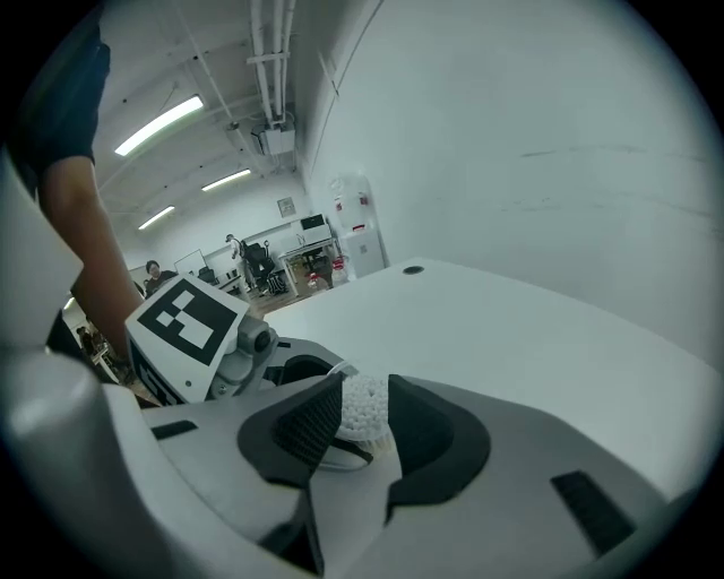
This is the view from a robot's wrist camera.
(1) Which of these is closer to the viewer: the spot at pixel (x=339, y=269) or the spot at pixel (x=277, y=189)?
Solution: The spot at pixel (x=339, y=269).
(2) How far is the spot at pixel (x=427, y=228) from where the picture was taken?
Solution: Around 0.84m.
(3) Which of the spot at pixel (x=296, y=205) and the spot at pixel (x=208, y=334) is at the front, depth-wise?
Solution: The spot at pixel (x=208, y=334).
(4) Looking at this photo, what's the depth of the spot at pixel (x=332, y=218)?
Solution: Around 2.77m.
